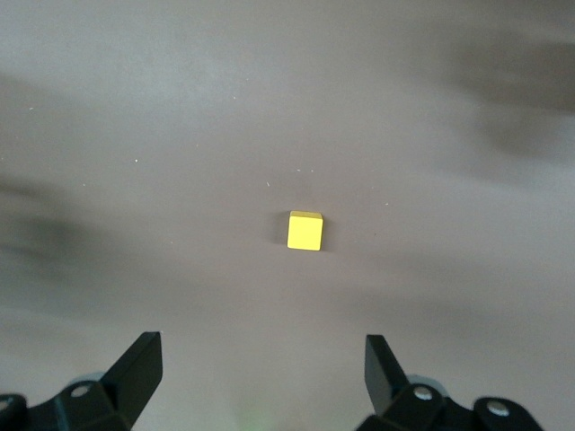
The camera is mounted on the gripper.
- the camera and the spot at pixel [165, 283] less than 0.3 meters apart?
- no
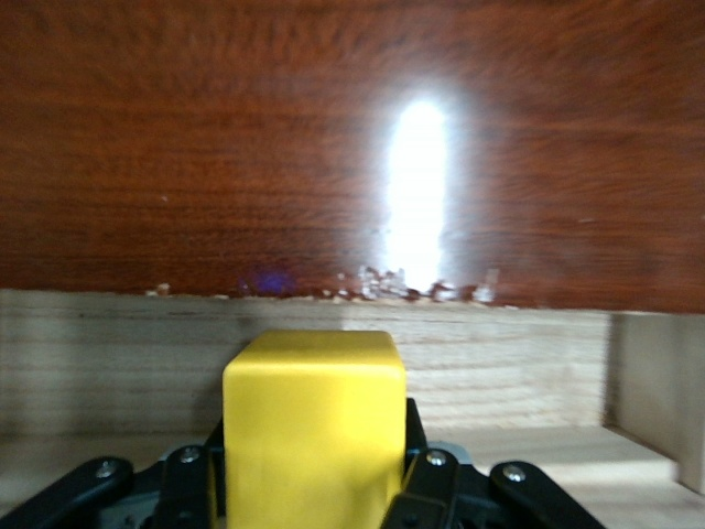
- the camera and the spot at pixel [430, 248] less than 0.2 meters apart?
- yes
